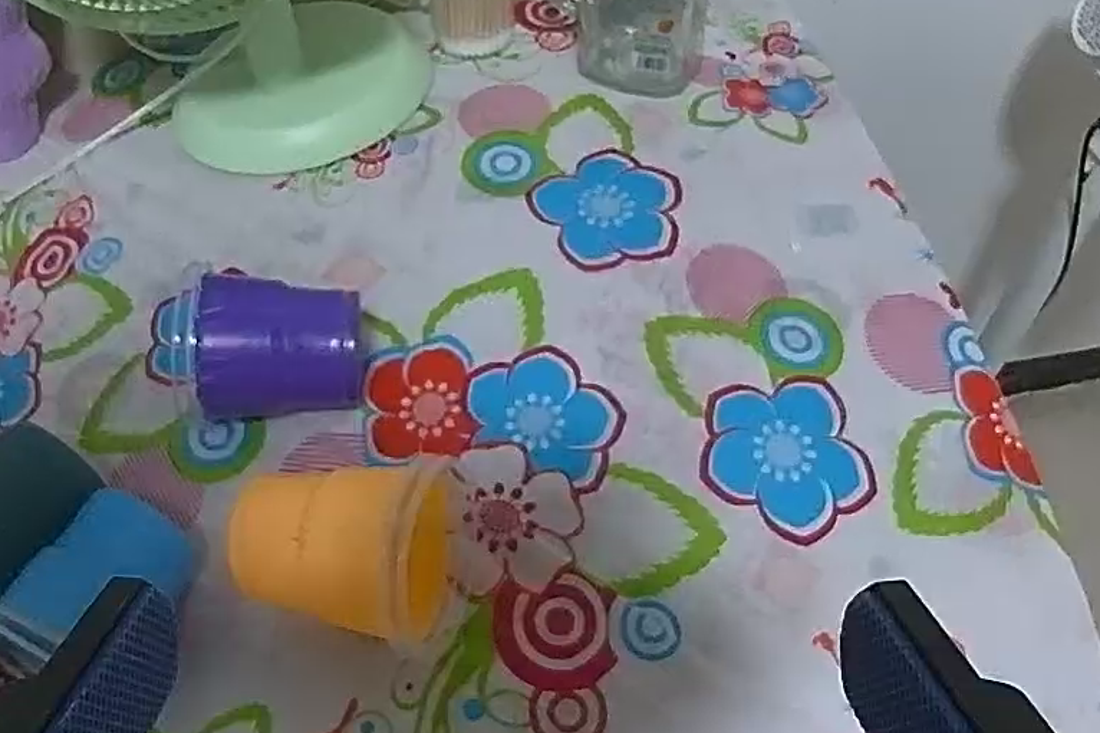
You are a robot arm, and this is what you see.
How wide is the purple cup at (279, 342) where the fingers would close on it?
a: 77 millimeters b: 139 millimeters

a

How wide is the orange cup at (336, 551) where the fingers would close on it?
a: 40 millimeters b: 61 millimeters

b

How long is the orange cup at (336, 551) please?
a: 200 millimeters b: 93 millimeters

b

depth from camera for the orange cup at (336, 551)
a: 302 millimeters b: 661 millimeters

a

